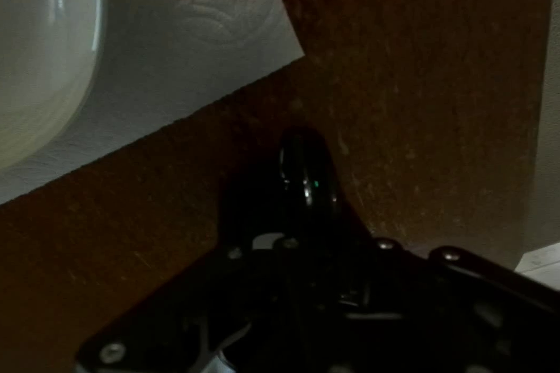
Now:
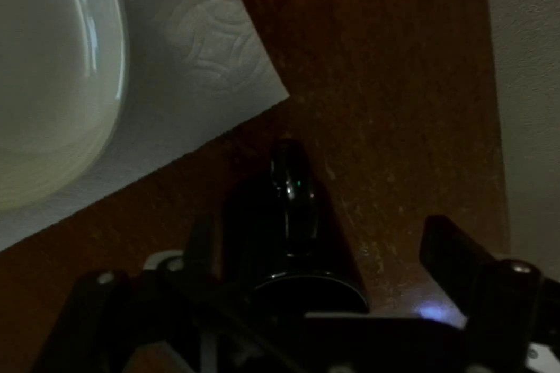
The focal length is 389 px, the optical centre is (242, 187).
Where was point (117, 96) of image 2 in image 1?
[93, 47]
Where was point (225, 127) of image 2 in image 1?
[225, 90]
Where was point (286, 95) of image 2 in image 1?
[301, 54]
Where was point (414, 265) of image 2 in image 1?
[421, 247]
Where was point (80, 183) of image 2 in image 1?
[52, 150]
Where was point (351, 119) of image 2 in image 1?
[374, 85]
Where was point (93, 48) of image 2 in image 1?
out of view
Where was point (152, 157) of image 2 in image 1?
[137, 123]
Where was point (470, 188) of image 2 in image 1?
[496, 169]
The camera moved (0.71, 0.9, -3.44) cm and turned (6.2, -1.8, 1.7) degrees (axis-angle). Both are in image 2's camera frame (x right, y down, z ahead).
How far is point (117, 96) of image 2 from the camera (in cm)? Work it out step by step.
Same point in image 1: (93, 47)
Lens distortion: small
With the camera's turn undone = (93, 47) rotated by (-6.2, 1.8, -1.7) degrees = (108, 98)
Parallax in x = 108 - 117 = -9 px, too small to triangulate
Depth by eye ≈ 20.6 cm
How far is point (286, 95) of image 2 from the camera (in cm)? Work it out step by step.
Same point in image 1: (301, 54)
Lens distortion: small
With the camera's turn undone = (301, 54) rotated by (-6.2, 1.8, -1.7) degrees = (308, 97)
Parallax in x = 308 - 286 = 22 px
Pixels from centre = 308 - 242 = 66 px
Depth = (focal length × move right - pixels from centre × move ahead) / parallax = (389 × 0.71 - 66 × (-3.44)) / 22 = (276.19 - (-227.04)) / 22 = 503.23 / 22 = 22.9 cm
